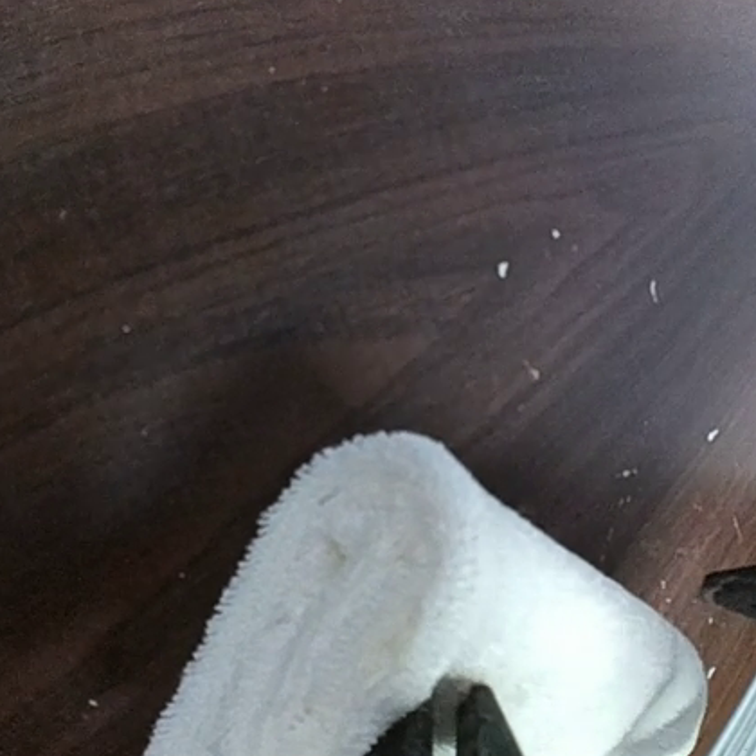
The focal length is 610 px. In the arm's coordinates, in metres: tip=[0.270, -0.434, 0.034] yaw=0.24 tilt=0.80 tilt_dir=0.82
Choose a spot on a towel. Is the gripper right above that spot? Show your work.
Towel: pixel (387, 582)
Spot straight below the gripper: (358, 660)
Gap right in the picture ≈ -0.012 m, ignoring height (the point only appears right of the landing spot because of the viewpoint)
Gap up in the picture ≈ 0.028 m
Picture right, in the arm's axes = (cos(yaw), sin(yaw)) = (cos(0.24), sin(0.24)) = (0.971, 0.238)
Picture up, in the arm's axes = (-sin(yaw), cos(yaw)) = (-0.238, 0.971)
Move = gap right × picture right + gap up × picture up = -0.012 × (0.971, 0.238) + 0.028 × (-0.238, 0.971) = (-0.018, 0.024) m
New position = tip + move = (0.270, -0.434) + (-0.018, 0.024) = (0.252, -0.410) m
Distance to move = √((-0.018)² + 0.024²) = 0.030 m
Lined up (within 0.02 m)? 0.030 ≥ 0.02, so no
